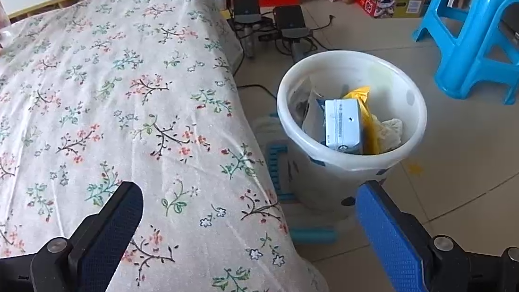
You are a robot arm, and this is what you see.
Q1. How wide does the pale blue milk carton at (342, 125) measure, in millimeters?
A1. 38 mm

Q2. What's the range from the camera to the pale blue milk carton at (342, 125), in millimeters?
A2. 283 mm

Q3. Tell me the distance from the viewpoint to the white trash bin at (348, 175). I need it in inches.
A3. 11.9 in

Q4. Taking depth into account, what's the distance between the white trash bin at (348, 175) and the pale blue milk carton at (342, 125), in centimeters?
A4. 6.3 cm

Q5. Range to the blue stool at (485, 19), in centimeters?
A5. 60.7 cm

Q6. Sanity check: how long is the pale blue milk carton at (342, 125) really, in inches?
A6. 2.2 in

